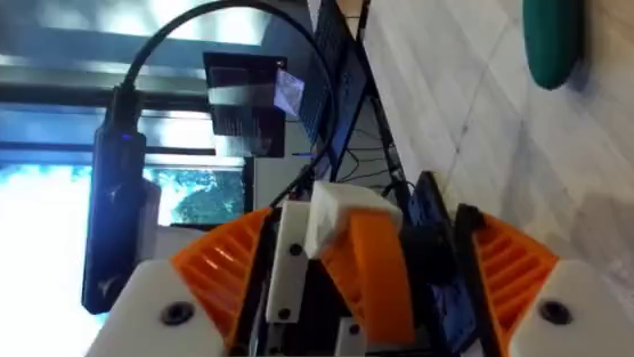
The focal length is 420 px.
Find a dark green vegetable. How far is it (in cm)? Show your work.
Location: (553, 41)
Endpoints: (525, 45), (586, 45)
Apparent size = 586 - 525 = 61 px
Real size: about 3.8 cm
Depth = focal length * real size / apparent size = 420 * 3.8 / 61 = 26.2 cm
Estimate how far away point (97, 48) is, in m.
2.600
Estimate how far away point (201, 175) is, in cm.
317.6
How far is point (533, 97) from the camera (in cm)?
31.2
